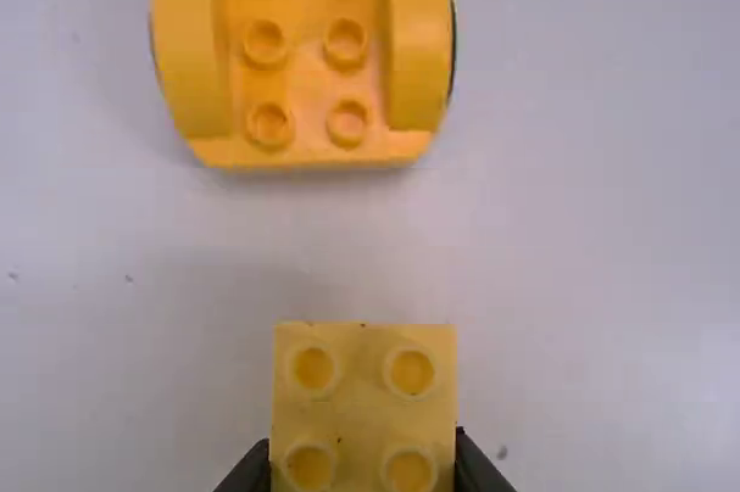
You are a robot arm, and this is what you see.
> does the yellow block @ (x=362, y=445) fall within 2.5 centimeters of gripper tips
yes
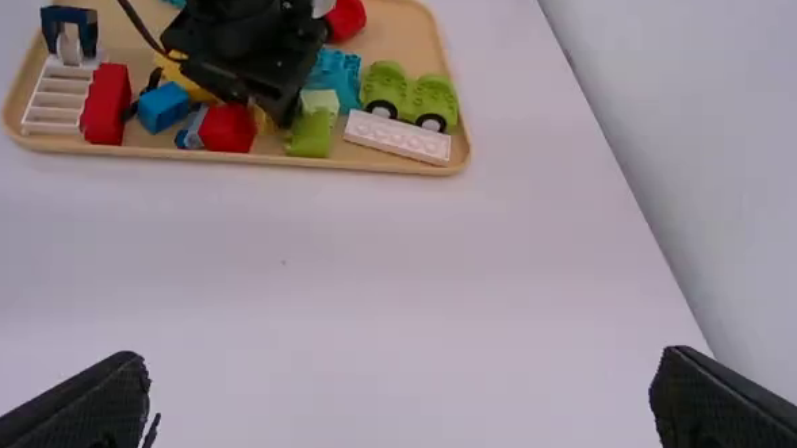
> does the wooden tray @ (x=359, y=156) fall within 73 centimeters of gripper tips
yes
